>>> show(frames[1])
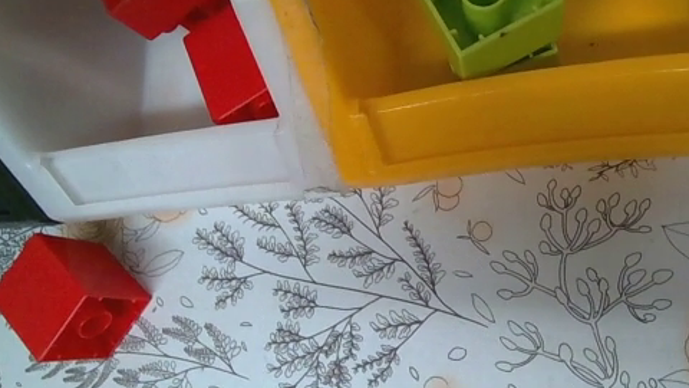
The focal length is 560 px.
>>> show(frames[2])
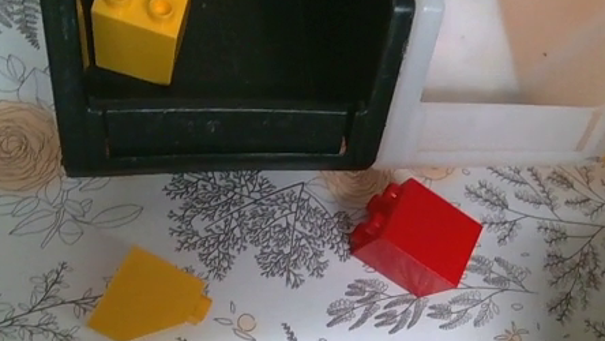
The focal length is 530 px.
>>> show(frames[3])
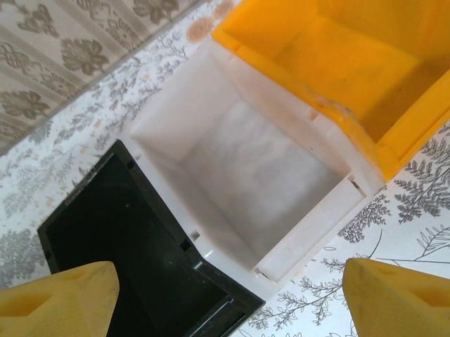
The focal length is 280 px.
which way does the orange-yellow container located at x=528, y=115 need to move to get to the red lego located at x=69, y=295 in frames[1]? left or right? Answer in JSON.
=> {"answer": "left"}
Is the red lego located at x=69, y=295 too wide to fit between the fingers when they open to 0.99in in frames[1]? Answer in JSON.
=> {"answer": true}
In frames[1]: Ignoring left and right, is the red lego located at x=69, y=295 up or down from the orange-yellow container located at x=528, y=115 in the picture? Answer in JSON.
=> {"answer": "down"}
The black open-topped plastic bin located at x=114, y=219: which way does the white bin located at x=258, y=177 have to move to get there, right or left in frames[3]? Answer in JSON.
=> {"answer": "left"}
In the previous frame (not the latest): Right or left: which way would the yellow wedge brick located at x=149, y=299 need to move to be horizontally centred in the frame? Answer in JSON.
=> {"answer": "right"}
